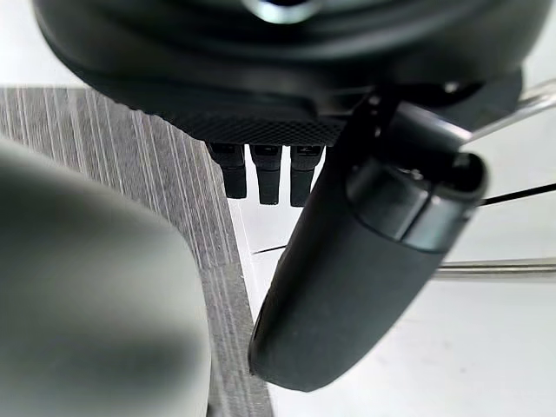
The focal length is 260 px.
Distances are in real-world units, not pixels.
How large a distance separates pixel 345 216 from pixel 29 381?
0.099 meters

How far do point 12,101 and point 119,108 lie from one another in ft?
0.624

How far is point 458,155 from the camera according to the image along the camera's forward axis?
1.75 inches

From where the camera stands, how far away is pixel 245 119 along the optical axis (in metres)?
0.065

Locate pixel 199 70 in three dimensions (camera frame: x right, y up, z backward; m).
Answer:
(-0.015, 0.025, -0.044)

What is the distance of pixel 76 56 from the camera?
4.7 cm

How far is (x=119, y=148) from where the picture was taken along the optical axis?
0.565 m

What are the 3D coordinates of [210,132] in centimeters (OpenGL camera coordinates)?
(-2.3, 2.6, -7.5)

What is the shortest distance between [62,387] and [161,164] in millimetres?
567

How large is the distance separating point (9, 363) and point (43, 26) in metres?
0.082

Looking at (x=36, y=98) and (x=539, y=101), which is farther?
(x=36, y=98)

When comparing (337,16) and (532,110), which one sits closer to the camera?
(337,16)

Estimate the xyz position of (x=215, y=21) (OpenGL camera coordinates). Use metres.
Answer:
(-0.011, 0.029, -0.037)

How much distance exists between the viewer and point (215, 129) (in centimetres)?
7.3

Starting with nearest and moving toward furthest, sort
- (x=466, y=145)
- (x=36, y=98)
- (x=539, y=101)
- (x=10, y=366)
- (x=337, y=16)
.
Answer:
(x=337, y=16) → (x=10, y=366) → (x=539, y=101) → (x=466, y=145) → (x=36, y=98)

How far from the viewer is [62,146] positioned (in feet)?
1.723

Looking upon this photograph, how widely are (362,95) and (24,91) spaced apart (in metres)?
0.760

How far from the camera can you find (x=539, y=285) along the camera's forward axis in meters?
0.115

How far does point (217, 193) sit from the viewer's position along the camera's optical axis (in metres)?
0.634

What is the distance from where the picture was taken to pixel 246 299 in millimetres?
618

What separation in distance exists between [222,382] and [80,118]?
644 mm

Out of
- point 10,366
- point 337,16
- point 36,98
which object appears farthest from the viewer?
point 36,98
